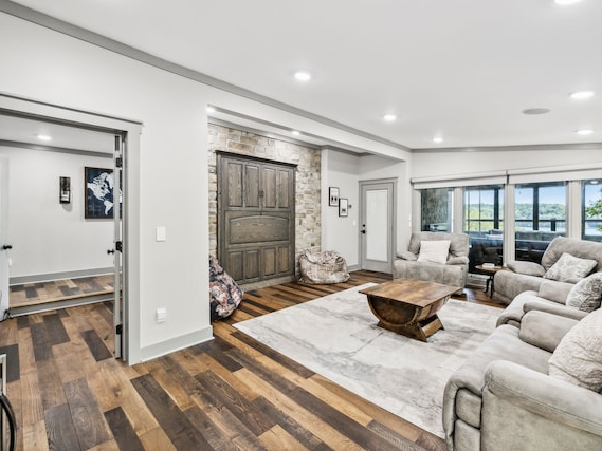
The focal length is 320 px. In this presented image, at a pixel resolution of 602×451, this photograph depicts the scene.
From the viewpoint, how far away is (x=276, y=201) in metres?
5.60

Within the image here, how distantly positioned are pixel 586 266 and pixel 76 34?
214 inches

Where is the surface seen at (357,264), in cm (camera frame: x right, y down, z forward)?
(125, 87, 699)

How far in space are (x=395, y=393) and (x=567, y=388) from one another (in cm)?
116

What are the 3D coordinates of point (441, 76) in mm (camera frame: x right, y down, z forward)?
(1280, -1354, 2839)

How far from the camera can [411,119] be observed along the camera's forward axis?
4226 mm

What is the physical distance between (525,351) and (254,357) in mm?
2044

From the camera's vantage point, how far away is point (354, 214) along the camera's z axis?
276 inches

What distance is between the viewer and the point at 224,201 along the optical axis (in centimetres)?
486

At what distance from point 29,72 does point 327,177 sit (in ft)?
15.7

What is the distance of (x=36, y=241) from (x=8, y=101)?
436 centimetres

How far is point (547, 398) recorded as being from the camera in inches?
50.3

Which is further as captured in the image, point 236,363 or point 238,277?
point 238,277

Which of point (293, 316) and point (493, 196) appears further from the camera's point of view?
point (493, 196)

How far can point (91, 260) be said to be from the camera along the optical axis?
5.98 m

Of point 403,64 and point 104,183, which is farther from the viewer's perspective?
point 104,183

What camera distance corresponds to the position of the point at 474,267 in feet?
18.7

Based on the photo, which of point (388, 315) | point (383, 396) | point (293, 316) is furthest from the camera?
point (293, 316)

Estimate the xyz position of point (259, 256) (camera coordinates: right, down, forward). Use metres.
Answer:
(-0.70, 0.52, 5.38)

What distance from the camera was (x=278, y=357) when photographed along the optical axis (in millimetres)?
2811

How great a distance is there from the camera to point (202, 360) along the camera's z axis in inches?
108

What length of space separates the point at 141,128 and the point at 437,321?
3.43 m

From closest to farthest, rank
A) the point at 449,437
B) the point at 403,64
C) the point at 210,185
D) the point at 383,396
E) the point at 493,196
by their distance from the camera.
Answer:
the point at 449,437, the point at 383,396, the point at 403,64, the point at 210,185, the point at 493,196
